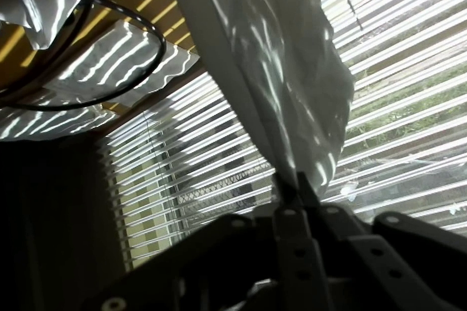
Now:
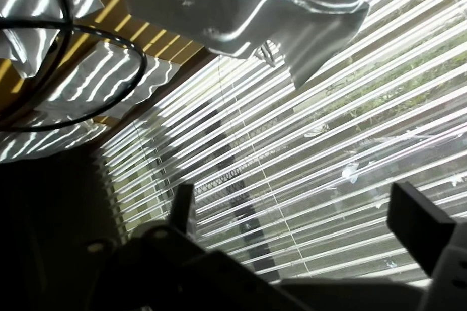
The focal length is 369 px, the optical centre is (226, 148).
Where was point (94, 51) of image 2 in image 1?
[112, 29]
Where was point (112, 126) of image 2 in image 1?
[121, 114]
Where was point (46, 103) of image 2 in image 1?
[56, 82]
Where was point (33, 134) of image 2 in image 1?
[39, 113]
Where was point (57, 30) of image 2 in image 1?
[77, 1]
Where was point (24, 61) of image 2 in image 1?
[38, 29]
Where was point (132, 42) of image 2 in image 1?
[153, 24]
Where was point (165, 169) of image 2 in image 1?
[172, 164]
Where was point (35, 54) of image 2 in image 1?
[51, 23]
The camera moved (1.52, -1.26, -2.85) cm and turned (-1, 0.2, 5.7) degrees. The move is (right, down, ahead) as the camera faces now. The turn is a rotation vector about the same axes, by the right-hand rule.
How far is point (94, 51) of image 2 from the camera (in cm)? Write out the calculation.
In image 1: (112, 29)
Lens distortion: small
Without the rotation = (112, 29) rotated by (1, -0.2, -5.7) degrees = (98, 34)
Parallax in y = 34 - 51 = -17 px
Pixels from centre = 34 - 148 = -114 px
Depth = (focal length * move down - pixels from centre * move ahead) / parallax = (369 * (-1.26) - (-114) * (-2.85)) / (-17) = (-464.94 - 324.9) / (-17) = -789.84 / (-17) = 46.5 cm
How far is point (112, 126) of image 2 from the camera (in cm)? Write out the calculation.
In image 1: (121, 114)
Lens distortion: small
Without the rotation = (121, 114) rotated by (1, -0.2, -5.7) degrees = (116, 118)
Parallax in y = 118 - 126 = -8 px, too small to triangulate
Estimated depth ≈ 72.9 cm
